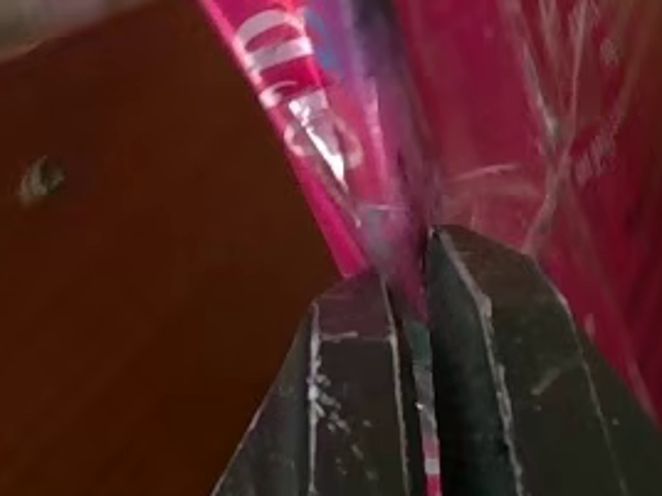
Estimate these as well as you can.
At what distance from the camera does the spot at (423, 351) appear? No need to be exact.
The depth is 0.09 metres.
Is the spot at (473, 30) at a shallower depth than the spot at (564, 206)? Write 1 for yes and 0 for no.
1
what is distance between the spot at (334, 408) and the spot at (423, 351)
No need to be exact.
Approximately 0.02 metres.
The spot at (334, 408) or the spot at (245, 40): which one is nearer the camera?
It's the spot at (334, 408).
Please tell me the depth of the spot at (500, 257) as seen from the camera. No need to be exact.
It's about 0.09 metres away.
